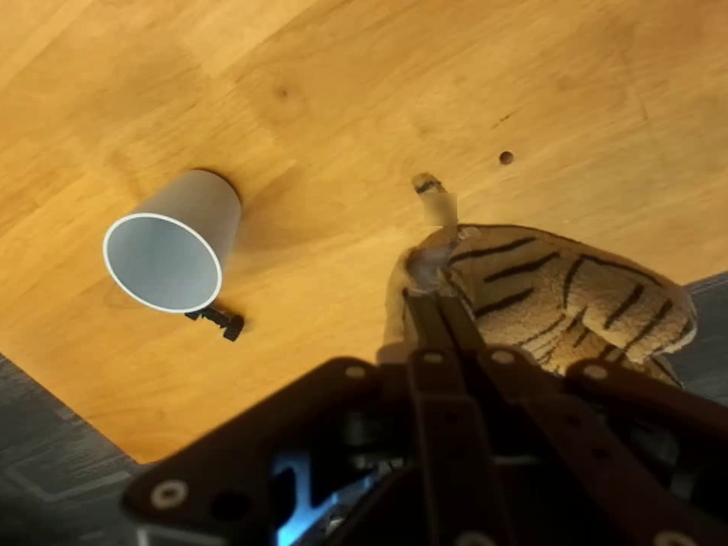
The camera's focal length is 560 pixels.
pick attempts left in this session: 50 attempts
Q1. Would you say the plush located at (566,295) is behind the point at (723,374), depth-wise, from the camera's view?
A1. Nope

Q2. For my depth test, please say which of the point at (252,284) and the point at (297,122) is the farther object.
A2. point at (252,284)

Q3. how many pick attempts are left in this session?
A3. there are 50 attempts left.

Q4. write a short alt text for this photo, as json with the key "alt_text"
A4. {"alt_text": "a dark gripper over a wooden table with a striped plush toy and a pale cup lying on its side"}

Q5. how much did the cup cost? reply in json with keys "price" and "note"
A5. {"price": null, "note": "can't tell the price from a photo"}

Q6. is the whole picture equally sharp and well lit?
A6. no, the wooden surface is brightly lit but the gripper up close is dark and a bit blurry.

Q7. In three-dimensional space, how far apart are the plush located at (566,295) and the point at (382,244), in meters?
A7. 0.239

